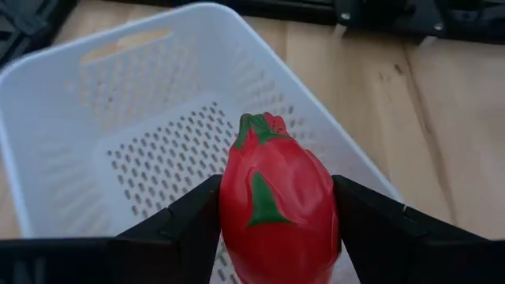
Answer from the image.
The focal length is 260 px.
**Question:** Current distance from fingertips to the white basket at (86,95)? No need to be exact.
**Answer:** 0.16 meters

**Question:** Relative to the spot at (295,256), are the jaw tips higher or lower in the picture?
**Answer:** Higher

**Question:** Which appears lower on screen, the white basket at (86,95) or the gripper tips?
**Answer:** The gripper tips

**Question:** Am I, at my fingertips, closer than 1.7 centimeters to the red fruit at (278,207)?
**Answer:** No

